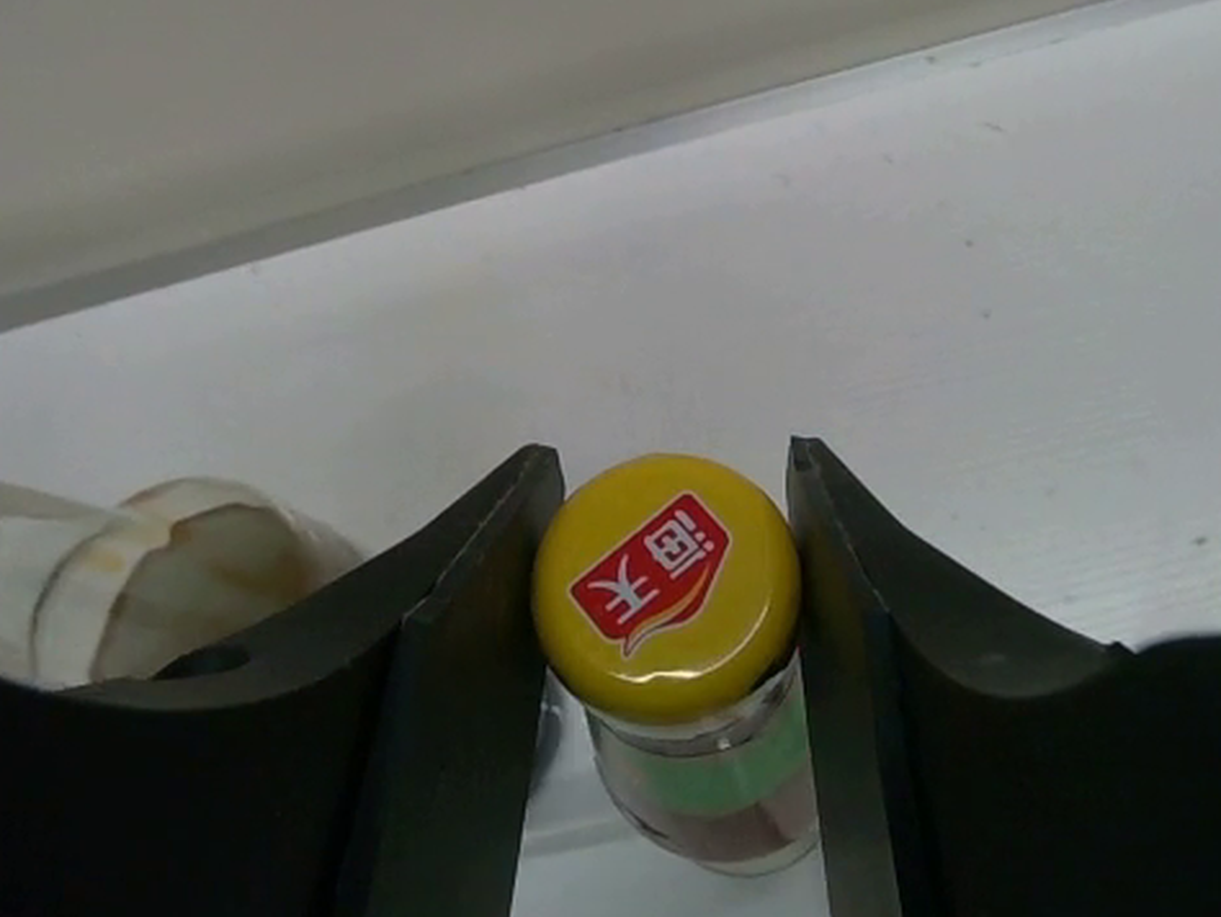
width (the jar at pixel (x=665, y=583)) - 2.6cm.
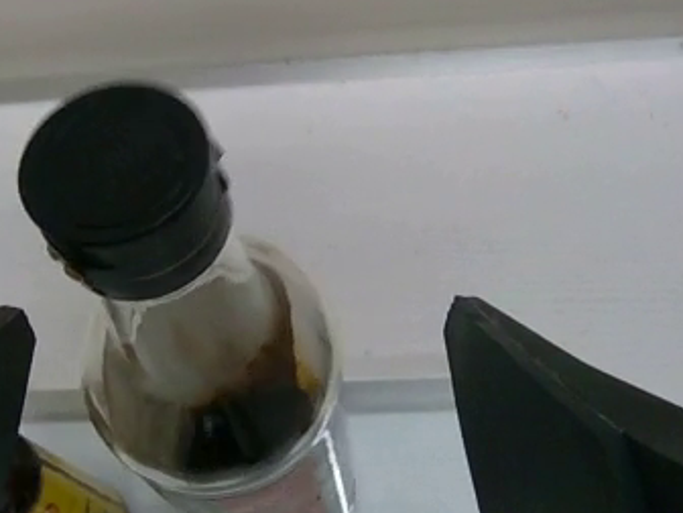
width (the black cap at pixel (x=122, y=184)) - 2.9cm.
